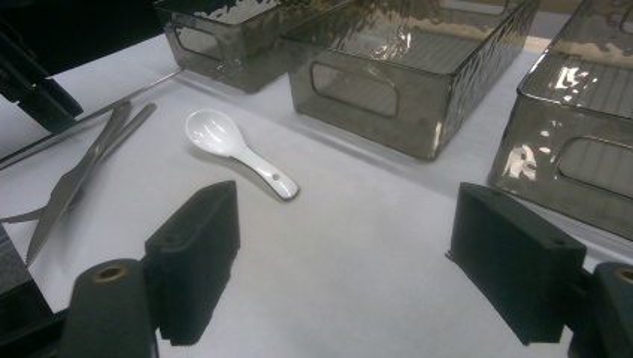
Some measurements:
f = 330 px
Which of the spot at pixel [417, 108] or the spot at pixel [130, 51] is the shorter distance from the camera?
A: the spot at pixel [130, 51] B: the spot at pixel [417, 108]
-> B
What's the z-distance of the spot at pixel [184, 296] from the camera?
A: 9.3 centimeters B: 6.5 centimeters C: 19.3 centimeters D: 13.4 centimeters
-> B
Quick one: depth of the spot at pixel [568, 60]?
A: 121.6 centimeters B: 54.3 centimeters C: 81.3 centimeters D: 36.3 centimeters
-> D
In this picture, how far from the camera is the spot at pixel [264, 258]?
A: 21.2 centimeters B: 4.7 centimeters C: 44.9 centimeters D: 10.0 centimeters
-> A
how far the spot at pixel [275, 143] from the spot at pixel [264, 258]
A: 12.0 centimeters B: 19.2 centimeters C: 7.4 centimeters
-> A
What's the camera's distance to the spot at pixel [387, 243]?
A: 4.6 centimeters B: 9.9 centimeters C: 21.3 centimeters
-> C
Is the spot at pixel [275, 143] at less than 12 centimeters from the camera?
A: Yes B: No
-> B
